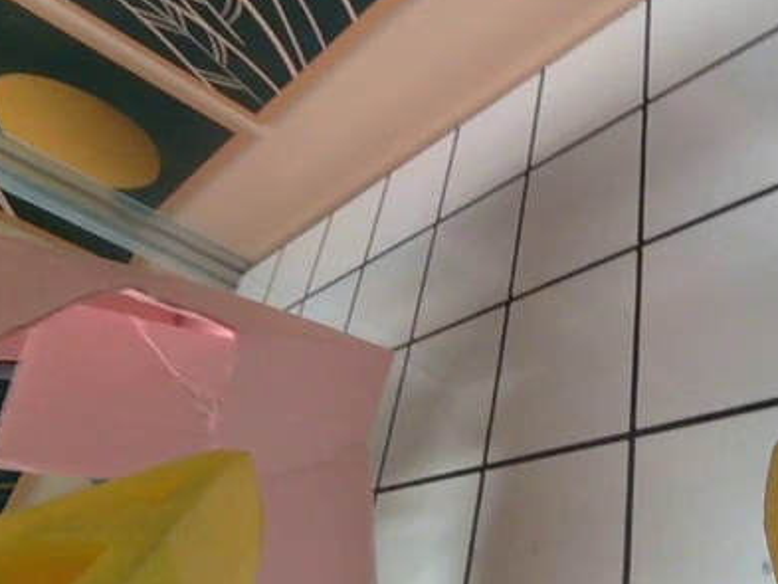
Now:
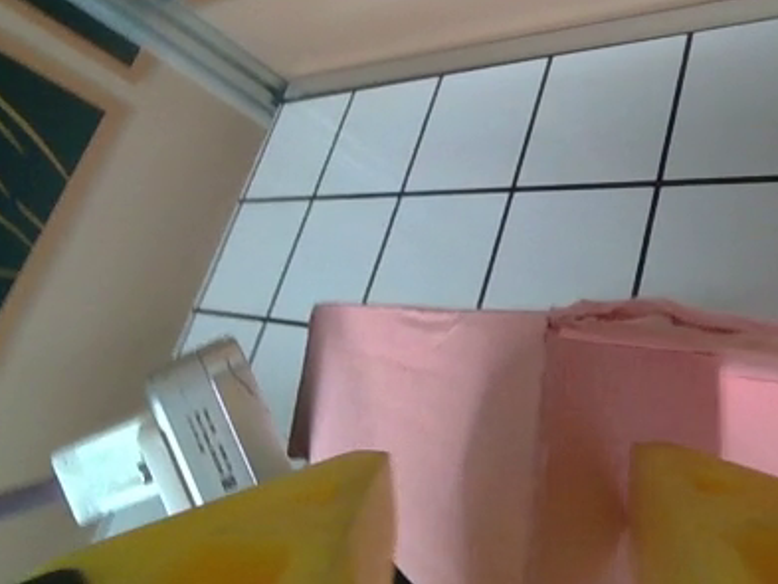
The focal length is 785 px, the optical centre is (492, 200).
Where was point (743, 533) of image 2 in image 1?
on the gripper
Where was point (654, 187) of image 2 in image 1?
[436, 226]
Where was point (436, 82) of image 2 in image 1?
[328, 220]
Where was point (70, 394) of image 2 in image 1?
hidden
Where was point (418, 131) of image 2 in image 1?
[318, 254]
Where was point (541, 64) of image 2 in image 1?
[385, 180]
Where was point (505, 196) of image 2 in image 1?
[361, 271]
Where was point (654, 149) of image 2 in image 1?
[438, 203]
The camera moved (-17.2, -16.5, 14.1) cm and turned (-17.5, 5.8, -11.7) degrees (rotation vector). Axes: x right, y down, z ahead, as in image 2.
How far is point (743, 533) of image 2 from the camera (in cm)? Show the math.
In image 1: it moves with the camera, so can't triangulate
Depth by eye ≈ 6.9 cm
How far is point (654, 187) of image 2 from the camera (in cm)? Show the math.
In image 1: (436, 226)
Lens distortion: small
With the camera's turn undone = (436, 226) rotated by (17.5, -5.8, 11.7) degrees = (372, -40)
Parallax in x = 372 - 654 = -282 px
Pixels from centre = 372 - 492 = -120 px
Depth = (focal length × move right - pixels from centre × move ahead) / parallax = (785 × (-17.2) - (-120) × 14.1) / (-282) = (-13502 - (-1692)) / (-282) = -11810 / (-282) = 41.9 cm
